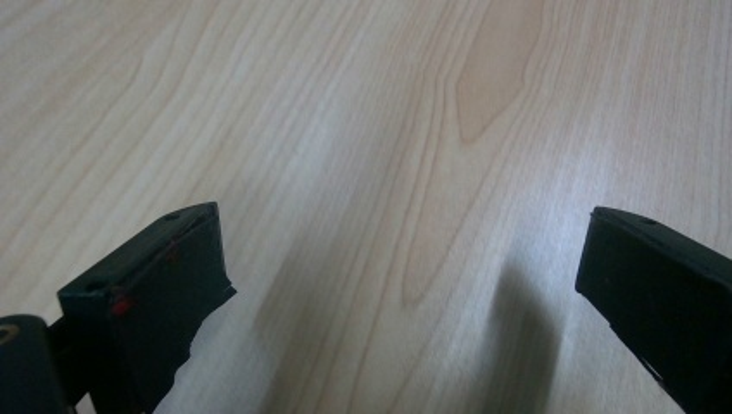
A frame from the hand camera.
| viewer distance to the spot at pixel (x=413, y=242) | 117 millimetres |
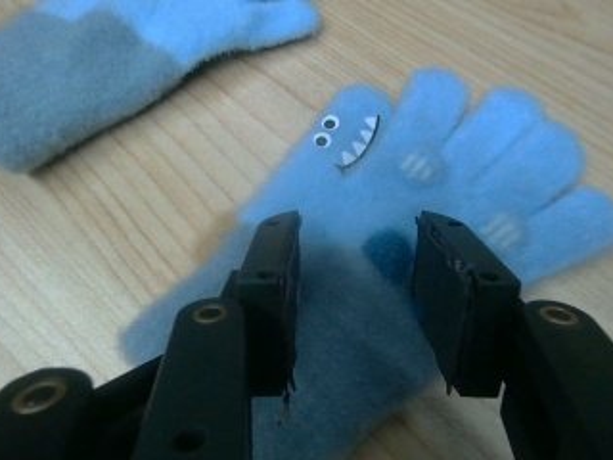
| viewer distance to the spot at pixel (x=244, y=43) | 143 millimetres |
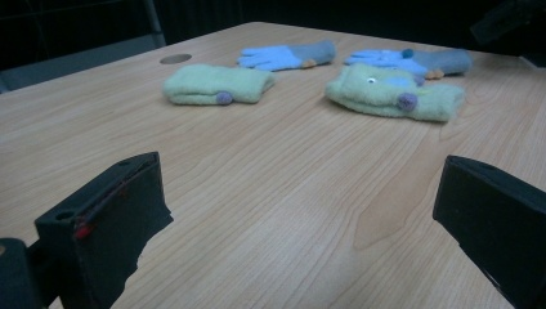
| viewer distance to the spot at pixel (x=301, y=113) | 268 millimetres |
